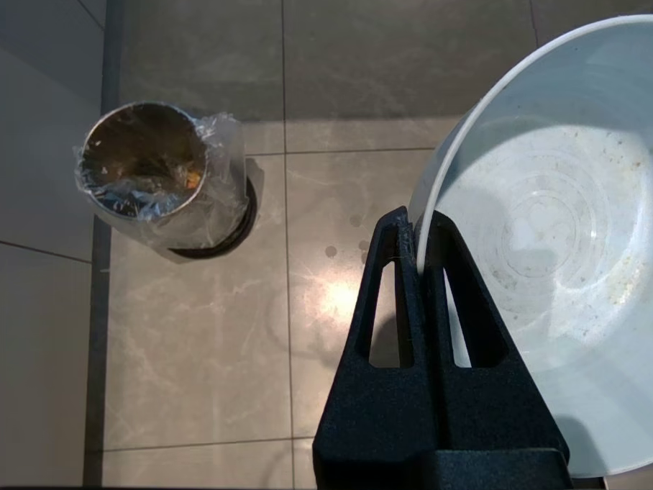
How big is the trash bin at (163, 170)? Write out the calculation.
True size ≈ 23.8 cm
Opposite edges: (161, 248), (165, 103)
Apparent size = √((165 - 161)² + (248 - 103)²) = 145 px
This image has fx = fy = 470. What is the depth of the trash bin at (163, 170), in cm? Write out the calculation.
Distance = focal length × true size / apparent size = 470 × 23.8 / 145 = 77.1 cm
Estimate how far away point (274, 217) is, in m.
1.00
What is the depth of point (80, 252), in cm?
83.0
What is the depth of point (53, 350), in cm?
74.4
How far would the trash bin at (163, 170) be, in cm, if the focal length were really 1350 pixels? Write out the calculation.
Distance = focal length × true size / apparent size = 1350 × 23.8 / 145 = 221.6 cm
